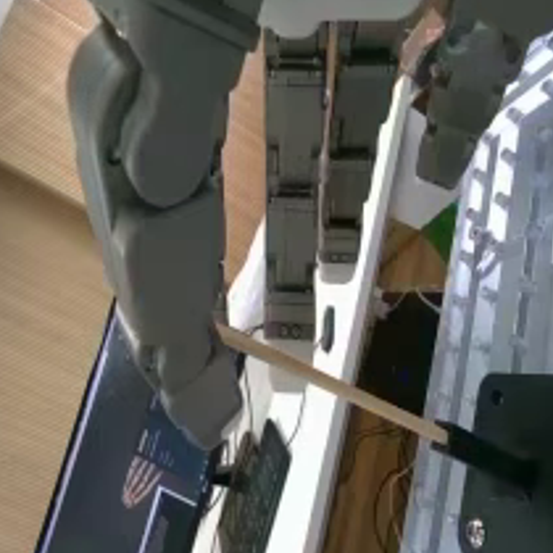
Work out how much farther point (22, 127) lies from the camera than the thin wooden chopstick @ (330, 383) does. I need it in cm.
205.1

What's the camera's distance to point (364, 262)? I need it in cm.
56.4

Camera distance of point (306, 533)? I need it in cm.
48.1

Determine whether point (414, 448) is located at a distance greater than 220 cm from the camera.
no

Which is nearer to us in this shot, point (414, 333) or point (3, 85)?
point (414, 333)

